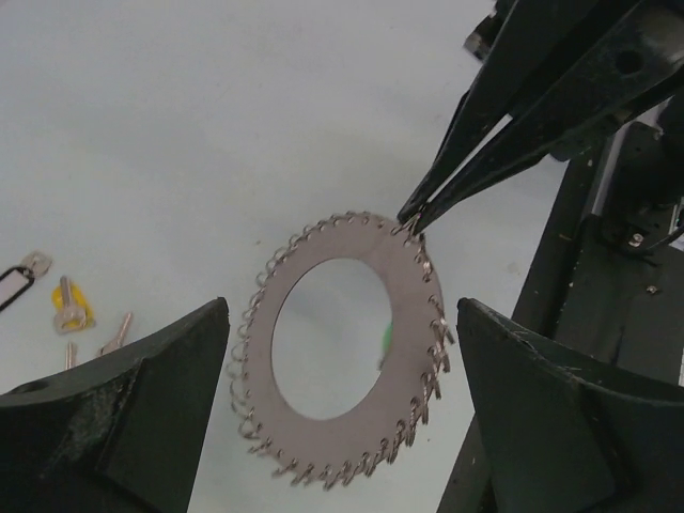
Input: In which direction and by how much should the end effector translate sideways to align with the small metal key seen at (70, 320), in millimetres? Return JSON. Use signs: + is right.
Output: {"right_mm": -234}
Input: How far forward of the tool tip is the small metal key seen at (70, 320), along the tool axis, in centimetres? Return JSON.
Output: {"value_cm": 10.5}
